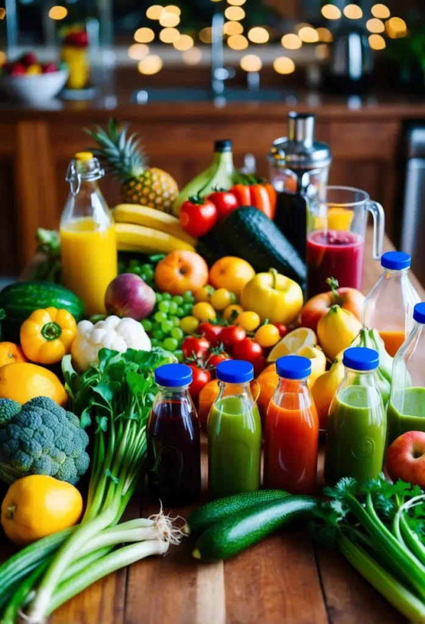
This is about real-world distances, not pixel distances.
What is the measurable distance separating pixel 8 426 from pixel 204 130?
8.03 ft

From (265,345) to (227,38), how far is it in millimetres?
2693

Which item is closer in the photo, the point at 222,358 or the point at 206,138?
the point at 222,358

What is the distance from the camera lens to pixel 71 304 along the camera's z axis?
1.50 meters

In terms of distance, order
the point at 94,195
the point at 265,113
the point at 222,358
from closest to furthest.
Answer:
the point at 222,358 → the point at 94,195 → the point at 265,113

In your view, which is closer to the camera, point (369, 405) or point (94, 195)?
point (369, 405)

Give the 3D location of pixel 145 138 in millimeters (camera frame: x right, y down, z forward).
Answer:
(-309, -802, 3230)

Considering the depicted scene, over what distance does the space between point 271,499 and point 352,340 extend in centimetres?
37

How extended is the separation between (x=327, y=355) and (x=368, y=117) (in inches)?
82.5

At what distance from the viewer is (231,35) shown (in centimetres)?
364

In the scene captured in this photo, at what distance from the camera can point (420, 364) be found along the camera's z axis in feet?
3.70

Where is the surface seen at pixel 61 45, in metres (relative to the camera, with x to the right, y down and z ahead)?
(-0.78, -1.38, 3.61)

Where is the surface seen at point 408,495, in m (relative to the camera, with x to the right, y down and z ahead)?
(0.27, 0.25, 0.95)

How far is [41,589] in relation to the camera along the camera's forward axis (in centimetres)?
83

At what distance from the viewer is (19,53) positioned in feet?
12.1

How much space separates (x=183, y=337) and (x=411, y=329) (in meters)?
0.47

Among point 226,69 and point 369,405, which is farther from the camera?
point 226,69

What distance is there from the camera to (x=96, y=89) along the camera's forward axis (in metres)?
3.52

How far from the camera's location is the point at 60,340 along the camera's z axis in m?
1.33

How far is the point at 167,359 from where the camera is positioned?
1.27 m

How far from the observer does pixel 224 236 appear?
68.9 inches

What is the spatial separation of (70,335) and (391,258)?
616 mm

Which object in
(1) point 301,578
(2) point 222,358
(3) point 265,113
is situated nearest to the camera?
(1) point 301,578
